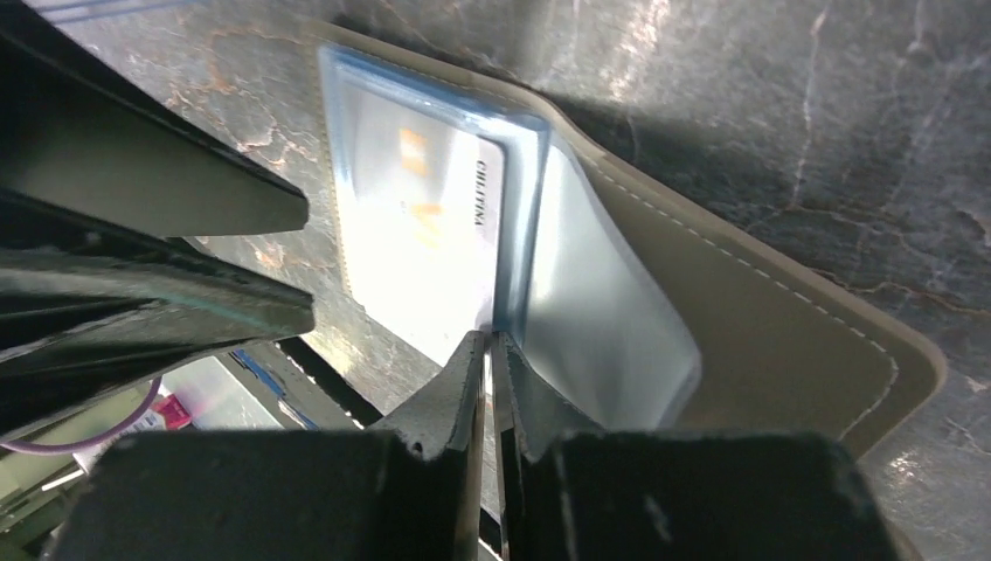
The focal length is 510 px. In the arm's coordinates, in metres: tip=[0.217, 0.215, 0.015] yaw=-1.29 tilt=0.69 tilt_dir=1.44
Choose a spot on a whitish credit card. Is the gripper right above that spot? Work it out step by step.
Whitish credit card: at (421, 203)
Where the gripper would land: (508, 323)
Gap right in the picture ~ -0.022 m
Gap up in the picture ~ 0.039 m
Picture right, in the arm's axes = (cos(yaw), sin(yaw)) = (cos(-1.29), sin(-1.29)) = (0.277, -0.961)
Picture up, in the arm's axes = (-sin(yaw), cos(yaw)) = (0.961, 0.277)
Move = gap right * picture right + gap up * picture up = -0.022 * (0.277, -0.961) + 0.039 * (0.961, 0.277) = (0.031, 0.032) m
New position = tip + move = (0.217, 0.215) + (0.031, 0.032) = (0.248, 0.247) m
Distance to move = sqrt(0.031**2 + 0.032**2) = 0.045 m
Lined up (within 0.02 m)? 0.045 >= 0.02, so no
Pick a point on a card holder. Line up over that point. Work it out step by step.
Card holder: at (817, 365)
Where the gripper would land: (508, 323)
Gap right in the picture ~ 0.076 m
Gap up in the picture ~ 0.031 m (as if seen from straight overhead; perspective puts the point's pixel below the landing spot)
Picture right, in the arm's axes = (cos(yaw), sin(yaw)) = (cos(-1.29), sin(-1.29)) = (0.277, -0.961)
Picture up, in the arm's axes = (-sin(yaw), cos(yaw)) = (0.961, 0.277)
Move = gap right * picture right + gap up * picture up = 0.076 * (0.277, -0.961) + 0.031 * (0.961, 0.277) = (0.051, -0.064) m
New position = tip + move = (0.217, 0.215) + (0.051, -0.064) = (0.268, 0.151) m
Distance to move = sqrt(0.051**2 + (-0.064)**2) = 0.082 m
Lined up already (within 0.02 m)? 0.082 >= 0.02, so no
